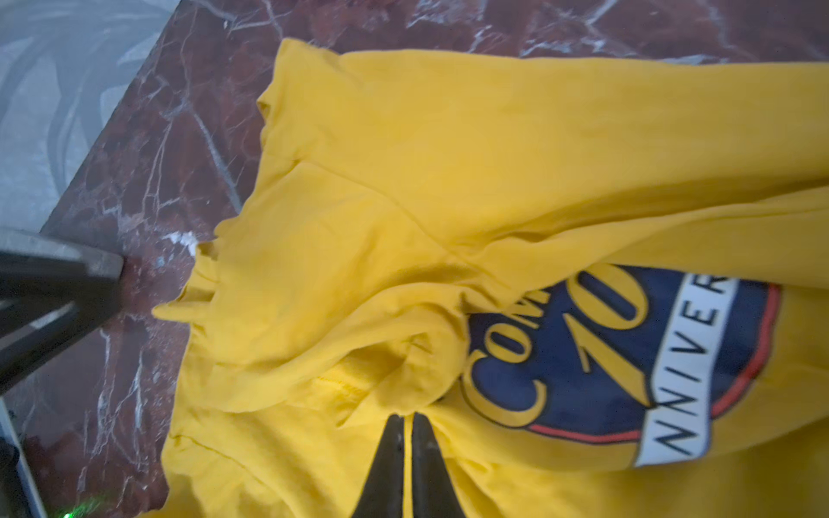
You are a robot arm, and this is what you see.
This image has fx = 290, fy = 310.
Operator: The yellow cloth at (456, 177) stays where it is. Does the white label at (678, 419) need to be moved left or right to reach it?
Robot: left
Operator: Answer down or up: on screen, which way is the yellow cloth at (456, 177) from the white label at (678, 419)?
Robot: up
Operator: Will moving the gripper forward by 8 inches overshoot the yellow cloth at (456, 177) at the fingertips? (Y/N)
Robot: Y
